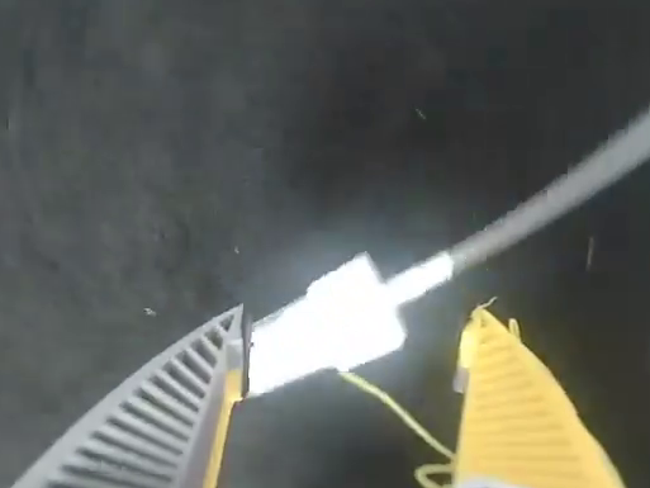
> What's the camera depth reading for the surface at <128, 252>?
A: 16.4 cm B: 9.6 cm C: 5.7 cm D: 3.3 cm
A
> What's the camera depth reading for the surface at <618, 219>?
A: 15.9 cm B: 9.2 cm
A
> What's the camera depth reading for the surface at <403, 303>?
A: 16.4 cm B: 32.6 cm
A
